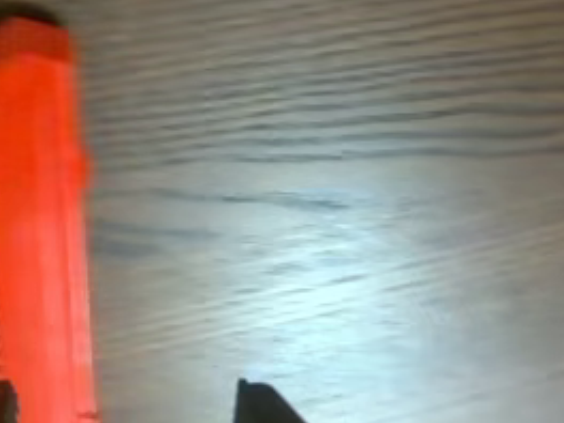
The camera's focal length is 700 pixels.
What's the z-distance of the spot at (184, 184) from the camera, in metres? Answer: 0.164 metres
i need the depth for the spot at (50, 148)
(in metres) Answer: 0.138 metres
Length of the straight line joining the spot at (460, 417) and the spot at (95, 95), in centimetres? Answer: 15.4 centimetres
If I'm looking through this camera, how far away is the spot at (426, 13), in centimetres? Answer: 16.8 centimetres
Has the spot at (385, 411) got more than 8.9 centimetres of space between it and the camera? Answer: Yes
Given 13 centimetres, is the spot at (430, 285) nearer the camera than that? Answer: No
